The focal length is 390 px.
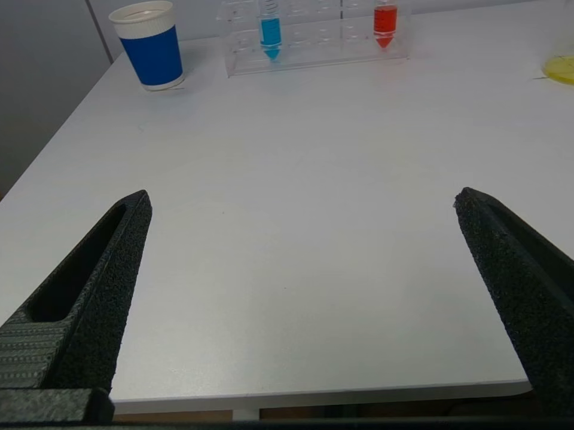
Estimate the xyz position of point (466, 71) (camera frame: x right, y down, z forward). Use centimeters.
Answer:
(20.9, -16.7, 45.0)

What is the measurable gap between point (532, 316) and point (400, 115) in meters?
0.338

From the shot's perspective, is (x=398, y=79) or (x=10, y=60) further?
(x=10, y=60)

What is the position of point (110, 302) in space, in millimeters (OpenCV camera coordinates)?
(-41, 20, 88)

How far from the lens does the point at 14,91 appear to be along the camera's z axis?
0.770 meters

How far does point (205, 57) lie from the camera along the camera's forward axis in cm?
57.0

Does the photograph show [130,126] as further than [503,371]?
Yes

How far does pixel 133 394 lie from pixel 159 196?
0.565 feet

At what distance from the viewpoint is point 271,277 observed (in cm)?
26.2

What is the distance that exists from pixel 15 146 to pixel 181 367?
89.6 centimetres

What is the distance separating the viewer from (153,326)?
0.797ft

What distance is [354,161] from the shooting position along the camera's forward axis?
13.58 inches

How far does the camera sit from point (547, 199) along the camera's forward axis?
0.946 ft

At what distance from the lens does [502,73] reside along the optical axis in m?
0.439

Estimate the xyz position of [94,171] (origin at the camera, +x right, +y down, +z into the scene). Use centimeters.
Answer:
(-19.1, -4.4, 37.6)

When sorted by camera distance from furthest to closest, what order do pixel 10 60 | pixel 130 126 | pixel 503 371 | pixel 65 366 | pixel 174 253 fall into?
1. pixel 10 60
2. pixel 130 126
3. pixel 174 253
4. pixel 503 371
5. pixel 65 366

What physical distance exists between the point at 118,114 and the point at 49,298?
43.7cm

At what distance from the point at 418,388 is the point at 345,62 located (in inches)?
16.47

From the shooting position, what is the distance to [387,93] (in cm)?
43.0

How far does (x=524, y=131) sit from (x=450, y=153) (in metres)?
0.077

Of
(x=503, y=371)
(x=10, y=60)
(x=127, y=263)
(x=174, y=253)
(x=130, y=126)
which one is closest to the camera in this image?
(x=127, y=263)

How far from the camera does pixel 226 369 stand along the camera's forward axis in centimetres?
21.8

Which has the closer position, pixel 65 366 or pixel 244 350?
pixel 65 366
